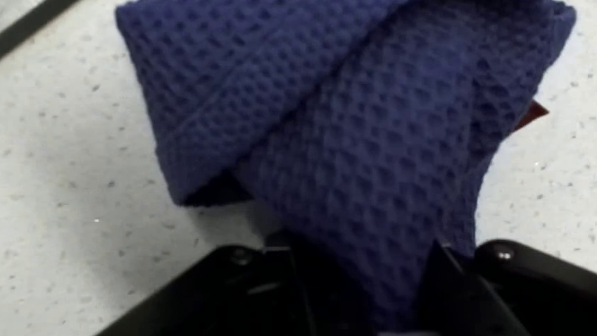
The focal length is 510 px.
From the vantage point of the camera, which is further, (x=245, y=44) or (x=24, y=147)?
(x=24, y=147)

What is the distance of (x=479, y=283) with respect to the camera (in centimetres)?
10.9

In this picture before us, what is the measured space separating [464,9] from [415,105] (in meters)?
0.031

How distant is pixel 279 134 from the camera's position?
13.0 centimetres

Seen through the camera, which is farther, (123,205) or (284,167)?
(123,205)

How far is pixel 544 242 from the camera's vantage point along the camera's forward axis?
0.709ft

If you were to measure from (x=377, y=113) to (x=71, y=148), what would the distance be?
11.9 cm

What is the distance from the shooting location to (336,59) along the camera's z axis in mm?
120

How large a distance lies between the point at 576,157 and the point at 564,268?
0.101 meters

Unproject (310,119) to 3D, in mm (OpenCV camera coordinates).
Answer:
(3, -12, 125)

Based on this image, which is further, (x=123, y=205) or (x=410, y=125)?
(x=123, y=205)

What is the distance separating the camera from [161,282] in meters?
0.203

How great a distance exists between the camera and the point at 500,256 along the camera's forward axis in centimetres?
12.5

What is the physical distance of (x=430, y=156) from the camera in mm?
124

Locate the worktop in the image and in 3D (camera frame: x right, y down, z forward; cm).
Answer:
[34,199], at (-10.1, 1.2, 18.7)

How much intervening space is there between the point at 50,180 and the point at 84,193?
1.4 centimetres

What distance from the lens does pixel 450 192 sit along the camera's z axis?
129 millimetres

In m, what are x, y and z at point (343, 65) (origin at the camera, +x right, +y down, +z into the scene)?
(0.010, -0.025, 0.125)
